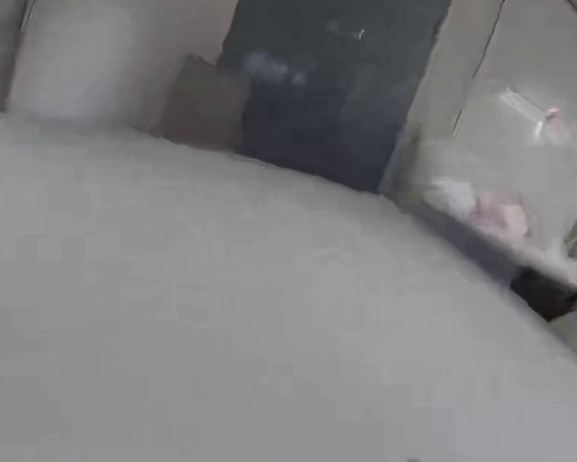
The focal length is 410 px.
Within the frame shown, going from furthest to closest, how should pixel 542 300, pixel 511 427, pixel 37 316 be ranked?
1. pixel 542 300
2. pixel 511 427
3. pixel 37 316

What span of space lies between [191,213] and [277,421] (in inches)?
18.08

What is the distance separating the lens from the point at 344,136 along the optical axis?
306.8cm

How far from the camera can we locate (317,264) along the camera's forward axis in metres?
0.609

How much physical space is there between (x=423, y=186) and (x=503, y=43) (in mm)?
1505

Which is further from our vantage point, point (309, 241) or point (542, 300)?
point (542, 300)

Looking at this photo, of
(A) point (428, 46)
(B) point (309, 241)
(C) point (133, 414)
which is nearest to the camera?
(C) point (133, 414)

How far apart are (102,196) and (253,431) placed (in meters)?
0.507

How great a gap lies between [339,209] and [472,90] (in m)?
2.724

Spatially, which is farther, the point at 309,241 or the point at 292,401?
the point at 309,241

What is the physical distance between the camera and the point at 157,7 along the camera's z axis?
2.430m

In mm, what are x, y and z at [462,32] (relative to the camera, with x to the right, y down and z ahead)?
(1369, -1656, 2944)

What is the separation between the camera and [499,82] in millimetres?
3129

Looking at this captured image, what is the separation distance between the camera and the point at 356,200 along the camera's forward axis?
4.368 feet

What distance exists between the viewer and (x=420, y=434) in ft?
0.987

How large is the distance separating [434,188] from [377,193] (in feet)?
1.514

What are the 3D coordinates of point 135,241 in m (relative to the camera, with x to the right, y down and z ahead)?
(-0.193, 0.007, 0.496)

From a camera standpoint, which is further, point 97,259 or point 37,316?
point 97,259

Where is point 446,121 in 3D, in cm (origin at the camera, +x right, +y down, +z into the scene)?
(126.9, -93.6, 317.5)

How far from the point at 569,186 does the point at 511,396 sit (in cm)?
419.3

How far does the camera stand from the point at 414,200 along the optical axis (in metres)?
3.082

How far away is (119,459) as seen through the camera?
195 millimetres

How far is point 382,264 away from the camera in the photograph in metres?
0.739
